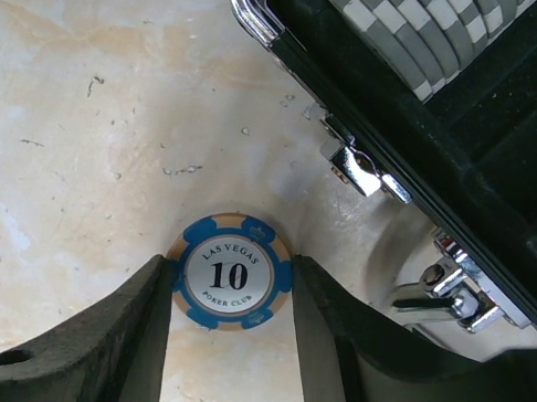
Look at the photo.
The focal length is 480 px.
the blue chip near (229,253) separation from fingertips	5 mm
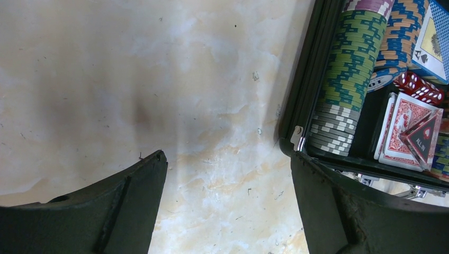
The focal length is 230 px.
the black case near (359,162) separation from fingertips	122 mm
